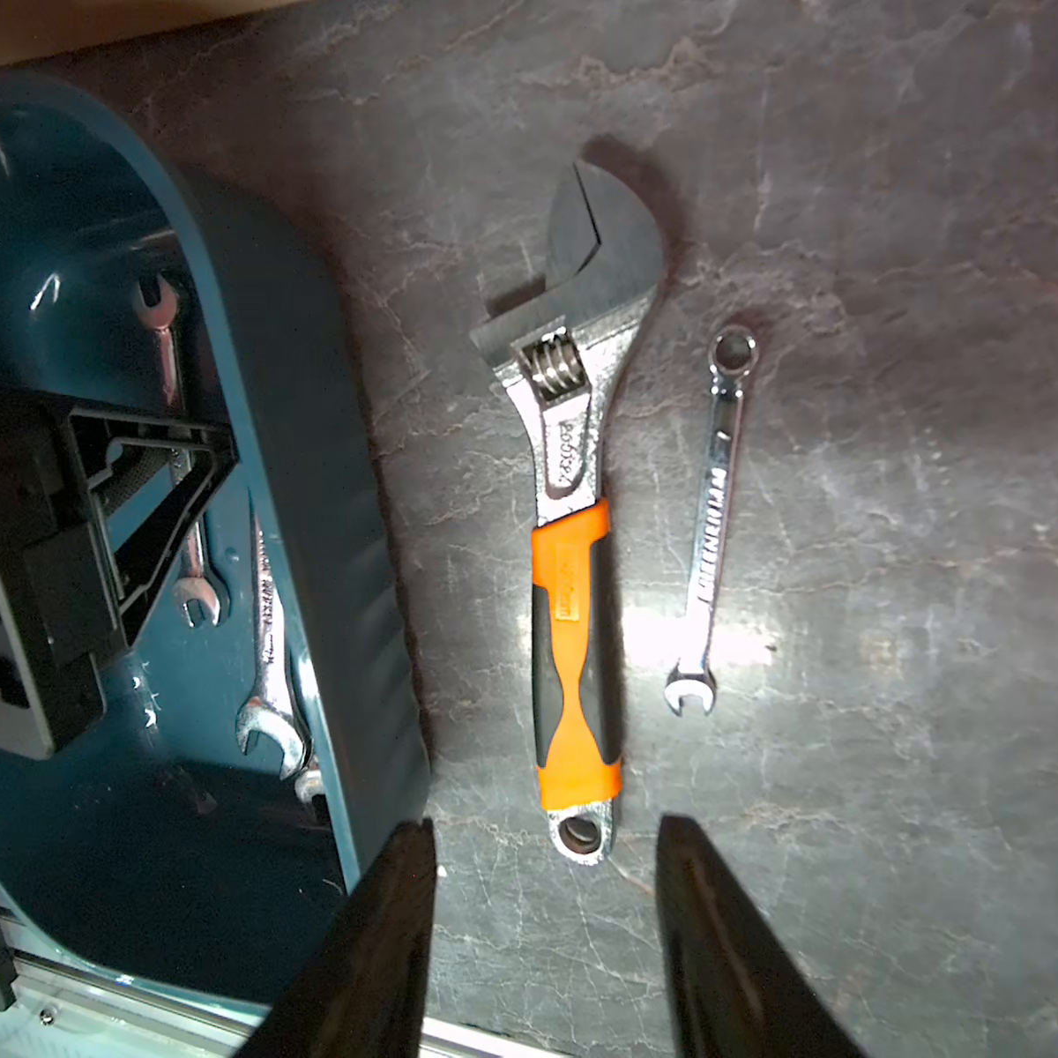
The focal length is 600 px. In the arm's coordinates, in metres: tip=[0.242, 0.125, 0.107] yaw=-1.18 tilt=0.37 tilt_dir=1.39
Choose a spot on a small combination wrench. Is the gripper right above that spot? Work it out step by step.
Small combination wrench: pixel (713, 523)
Spot straight below the gripper: (640, 609)
Offset right in the image ≈ 0.020 m
Offset up in the image ≈ 0.028 m
Image right, in the arm's axes = (cos(yaw), sin(yaw)) = (cos(-1.18), sin(-1.18)) = (0.381, -0.925)
Image up, in the arm's axes = (-sin(yaw), cos(yaw)) = (0.925, 0.381)
Move = offset right × image right + offset up × image up = 0.020 × (0.381, -0.925) + 0.028 × (0.925, 0.381) = (0.034, -0.008) m
Goal = tip + move = (0.242, 0.125) + (0.034, -0.008) = (0.276, 0.117) m
Length of the move = √(0.034² + (-0.008)²) = 0.035 m
Lined up (within 0.02 m)? 0.035 ≥ 0.02, so no
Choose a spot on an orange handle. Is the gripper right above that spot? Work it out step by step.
Orange handle: pixel (572, 587)
Spot straight below the gripper: (640, 609)
Offset right in the image ≈ -0.019 m
Offset up in the image ≈ 0.010 m
Image right, in the arm's axes = (cos(yaw), sin(yaw)) = (cos(-1.18), sin(-1.18)) = (0.381, -0.925)
Image up, in the arm's axes = (-sin(yaw), cos(yaw)) = (0.925, 0.381)
Move = offset right × image right + offset up × image up = -0.019 × (0.381, -0.925) + 0.010 × (0.925, 0.381) = (0.002, 0.021) m
Goal = tip + move = (0.242, 0.125) + (0.002, 0.021) = (0.244, 0.146) m
Length of the move = √(0.002² + 0.021²) = 0.021 m
Lined up (within 0.02 m)? 0.021 ≥ 0.02, so no
